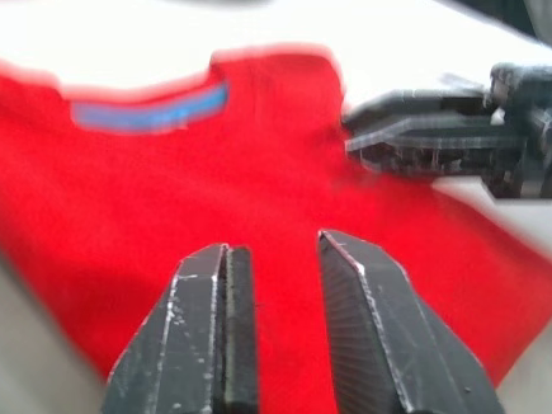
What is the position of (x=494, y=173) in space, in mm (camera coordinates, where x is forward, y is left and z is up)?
(237, -99, 15)

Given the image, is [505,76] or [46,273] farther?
[505,76]

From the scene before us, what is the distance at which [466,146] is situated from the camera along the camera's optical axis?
221 mm

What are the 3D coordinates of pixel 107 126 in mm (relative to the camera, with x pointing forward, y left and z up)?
(224, 77, 37)

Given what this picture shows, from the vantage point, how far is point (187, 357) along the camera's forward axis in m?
0.06

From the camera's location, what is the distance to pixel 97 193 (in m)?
0.18

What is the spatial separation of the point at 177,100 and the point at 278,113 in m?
0.06

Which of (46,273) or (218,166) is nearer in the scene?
(46,273)

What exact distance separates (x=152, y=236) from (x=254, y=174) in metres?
0.07

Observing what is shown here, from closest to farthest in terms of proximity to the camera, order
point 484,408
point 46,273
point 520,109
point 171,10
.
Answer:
point 484,408 → point 46,273 → point 520,109 → point 171,10

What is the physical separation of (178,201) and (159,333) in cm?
13.4

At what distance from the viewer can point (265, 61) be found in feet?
1.00

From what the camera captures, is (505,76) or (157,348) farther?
(505,76)

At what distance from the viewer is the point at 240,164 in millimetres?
233

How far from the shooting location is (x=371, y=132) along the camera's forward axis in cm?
23.7

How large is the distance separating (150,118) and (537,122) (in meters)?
0.17

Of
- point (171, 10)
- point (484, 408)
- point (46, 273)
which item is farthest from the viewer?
point (171, 10)

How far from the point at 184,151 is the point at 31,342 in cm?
11.3

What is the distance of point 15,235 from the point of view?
15.1 centimetres

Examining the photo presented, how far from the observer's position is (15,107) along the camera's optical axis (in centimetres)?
19.0

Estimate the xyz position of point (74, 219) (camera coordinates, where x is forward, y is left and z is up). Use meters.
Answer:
(0.160, 0.067, -0.004)

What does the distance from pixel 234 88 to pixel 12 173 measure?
0.15m

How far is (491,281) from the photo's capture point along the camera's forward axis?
0.23 m
